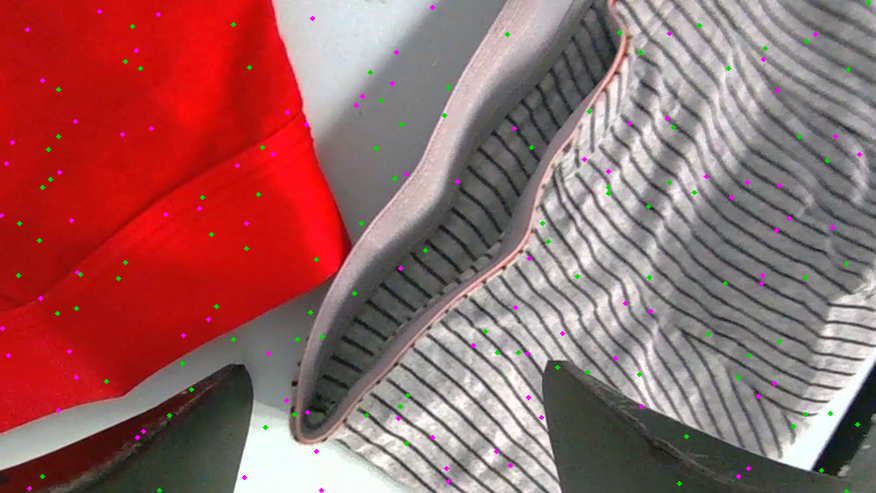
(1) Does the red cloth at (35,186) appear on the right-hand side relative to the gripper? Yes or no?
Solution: no
